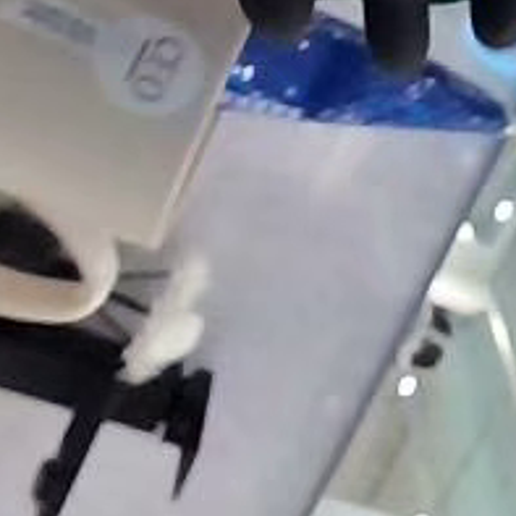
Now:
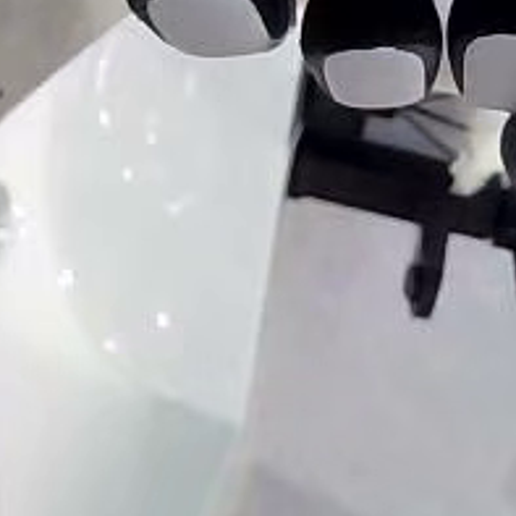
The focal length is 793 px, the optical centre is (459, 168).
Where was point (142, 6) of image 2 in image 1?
moved
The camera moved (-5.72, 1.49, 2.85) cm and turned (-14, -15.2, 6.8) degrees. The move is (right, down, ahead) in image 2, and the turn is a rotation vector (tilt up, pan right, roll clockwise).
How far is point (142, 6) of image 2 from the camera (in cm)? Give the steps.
Match in image 1: it moved, so can't triangulate
Depth ~ 10.7 cm
